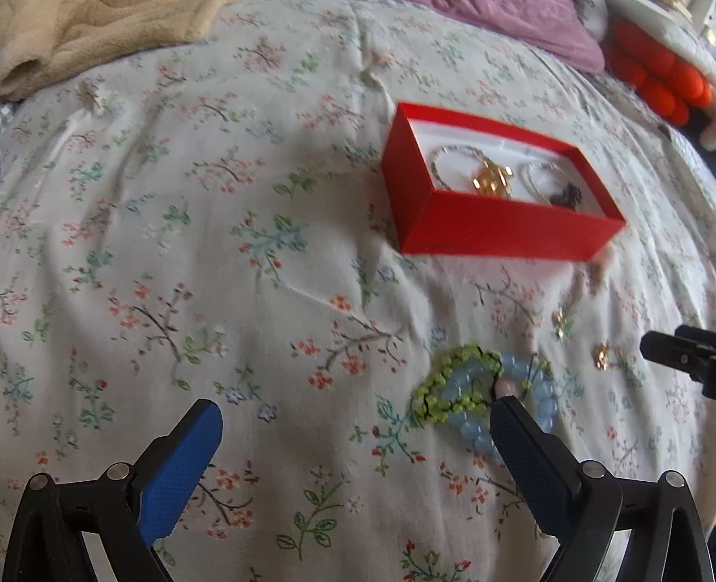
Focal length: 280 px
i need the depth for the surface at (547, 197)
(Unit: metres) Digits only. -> 0.210
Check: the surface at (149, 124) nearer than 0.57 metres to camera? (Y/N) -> Y
